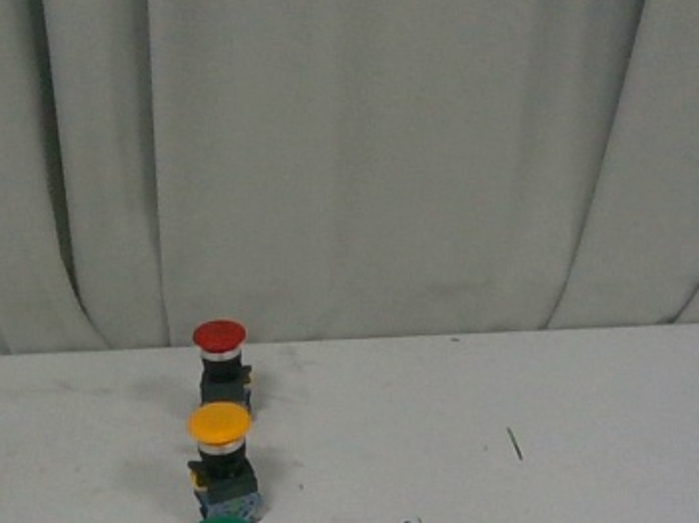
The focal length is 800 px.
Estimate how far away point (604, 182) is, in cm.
60.6
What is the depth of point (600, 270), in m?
0.659
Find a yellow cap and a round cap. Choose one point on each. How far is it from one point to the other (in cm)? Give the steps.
Yellow cap: pixel (220, 422), depth ≈ 47.2 cm
Round cap: pixel (220, 336), depth ≈ 56.3 cm
Offset across the image ≈ 5.7 cm
Depth offset = 56.3 - 47.2 = 9.1 cm
Straight-line distance = √(offset across the image² + depth offset²) = √(5.7² + 9.1²) = 10.7 cm
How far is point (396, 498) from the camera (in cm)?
52.6
